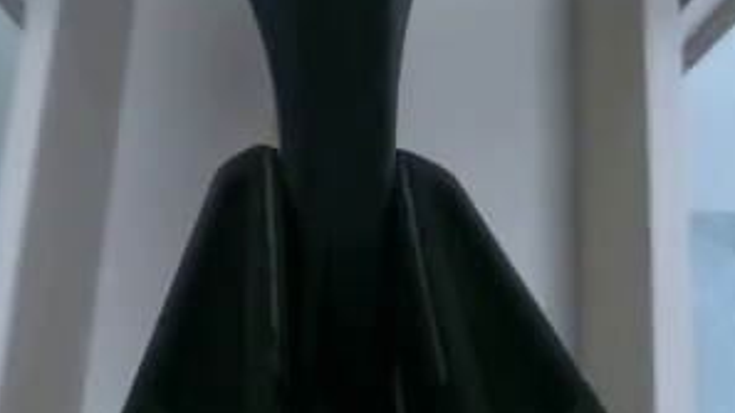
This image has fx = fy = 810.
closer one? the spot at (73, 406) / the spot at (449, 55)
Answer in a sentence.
Between the spot at (73, 406) and the spot at (449, 55), the one closer to the camera is the spot at (73, 406).
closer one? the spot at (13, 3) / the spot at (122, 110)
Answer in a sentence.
Between the spot at (13, 3) and the spot at (122, 110), the one closer to the camera is the spot at (13, 3).
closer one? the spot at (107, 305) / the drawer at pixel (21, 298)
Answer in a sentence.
Between the spot at (107, 305) and the drawer at pixel (21, 298), the one closer to the camera is the drawer at pixel (21, 298).
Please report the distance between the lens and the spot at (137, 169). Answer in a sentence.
From the viewpoint of this photo, the spot at (137, 169) is 54.3 cm away.
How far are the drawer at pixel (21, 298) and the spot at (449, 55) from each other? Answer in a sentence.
Measured point to point, the drawer at pixel (21, 298) and the spot at (449, 55) are 35.8 cm apart.
